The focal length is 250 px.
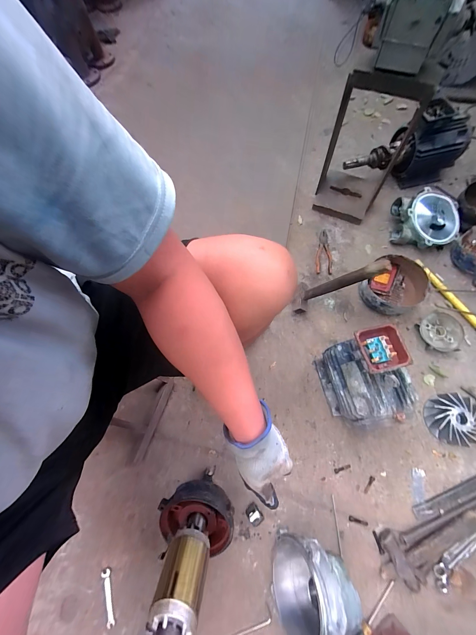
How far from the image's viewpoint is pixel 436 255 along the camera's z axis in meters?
0.923

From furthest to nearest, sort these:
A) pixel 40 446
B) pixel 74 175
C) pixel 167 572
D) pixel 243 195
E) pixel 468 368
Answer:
pixel 243 195
pixel 468 368
pixel 167 572
pixel 40 446
pixel 74 175

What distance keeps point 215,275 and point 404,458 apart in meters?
0.779

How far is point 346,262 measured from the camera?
955 mm

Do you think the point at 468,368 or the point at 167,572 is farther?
the point at 468,368

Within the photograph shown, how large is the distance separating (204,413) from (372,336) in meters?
0.526

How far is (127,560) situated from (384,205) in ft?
4.568

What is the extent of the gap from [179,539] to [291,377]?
19.20 inches

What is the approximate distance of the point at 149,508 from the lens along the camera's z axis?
2.294ft

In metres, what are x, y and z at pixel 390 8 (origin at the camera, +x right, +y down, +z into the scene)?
(0.302, -0.614, 0.501)

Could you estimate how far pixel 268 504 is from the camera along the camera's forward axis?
37.8 centimetres

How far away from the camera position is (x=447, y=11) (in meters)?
0.503

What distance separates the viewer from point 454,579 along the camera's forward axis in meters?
0.625

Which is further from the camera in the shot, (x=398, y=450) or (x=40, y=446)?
(x=398, y=450)

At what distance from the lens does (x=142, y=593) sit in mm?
633

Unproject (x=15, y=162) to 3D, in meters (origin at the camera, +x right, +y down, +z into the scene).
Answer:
(-0.121, -0.084, 0.137)

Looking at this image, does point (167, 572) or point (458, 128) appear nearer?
point (167, 572)

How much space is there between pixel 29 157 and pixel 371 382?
69.9 centimetres

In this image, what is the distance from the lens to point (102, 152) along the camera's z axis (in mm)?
174

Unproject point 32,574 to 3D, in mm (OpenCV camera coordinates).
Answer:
(-289, 361, 354)

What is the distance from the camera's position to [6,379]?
0.604 feet

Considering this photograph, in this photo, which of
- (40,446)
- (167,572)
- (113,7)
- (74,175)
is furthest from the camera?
(113,7)

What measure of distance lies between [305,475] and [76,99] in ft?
2.788
